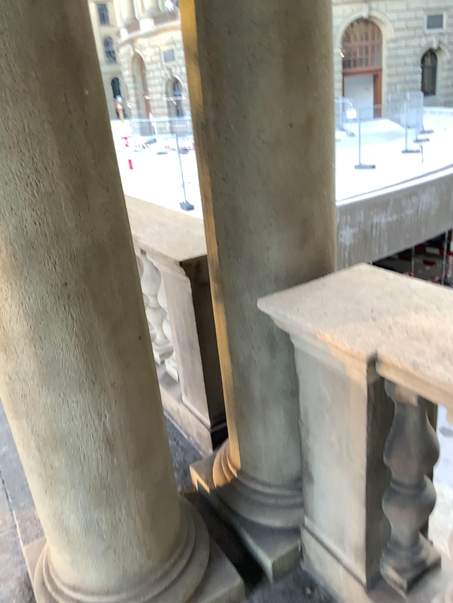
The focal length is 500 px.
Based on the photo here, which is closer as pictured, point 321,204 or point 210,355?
point 321,204

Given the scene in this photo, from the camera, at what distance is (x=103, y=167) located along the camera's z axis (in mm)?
1129

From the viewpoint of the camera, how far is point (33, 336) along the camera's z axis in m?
1.14

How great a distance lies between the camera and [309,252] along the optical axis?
1.46 meters

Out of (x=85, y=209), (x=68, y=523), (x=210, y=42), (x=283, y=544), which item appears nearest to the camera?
(x=85, y=209)

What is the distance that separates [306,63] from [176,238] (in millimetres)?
904

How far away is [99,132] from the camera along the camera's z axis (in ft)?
3.61

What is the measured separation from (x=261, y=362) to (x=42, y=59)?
3.33 feet

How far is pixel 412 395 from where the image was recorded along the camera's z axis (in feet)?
3.90

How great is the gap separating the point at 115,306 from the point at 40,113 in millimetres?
459

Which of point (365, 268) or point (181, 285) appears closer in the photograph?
point (365, 268)

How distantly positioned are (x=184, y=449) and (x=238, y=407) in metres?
0.65

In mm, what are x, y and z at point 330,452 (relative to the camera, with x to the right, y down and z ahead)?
(289, 435, 1381)

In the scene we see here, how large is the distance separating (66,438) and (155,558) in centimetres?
52

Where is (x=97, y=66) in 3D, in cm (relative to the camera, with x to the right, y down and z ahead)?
(-28, -50, 108)

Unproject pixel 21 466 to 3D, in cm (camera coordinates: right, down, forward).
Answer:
(-56, 47, 136)

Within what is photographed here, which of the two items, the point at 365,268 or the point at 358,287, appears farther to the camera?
the point at 365,268

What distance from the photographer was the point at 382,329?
1099 mm

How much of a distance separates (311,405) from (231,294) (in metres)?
0.40

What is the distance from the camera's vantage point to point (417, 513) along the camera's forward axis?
1.32 meters

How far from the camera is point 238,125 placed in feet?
4.29

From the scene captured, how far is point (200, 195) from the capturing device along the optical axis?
1491 mm

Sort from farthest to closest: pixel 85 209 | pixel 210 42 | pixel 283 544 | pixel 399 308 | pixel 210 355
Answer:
pixel 210 355
pixel 283 544
pixel 210 42
pixel 399 308
pixel 85 209
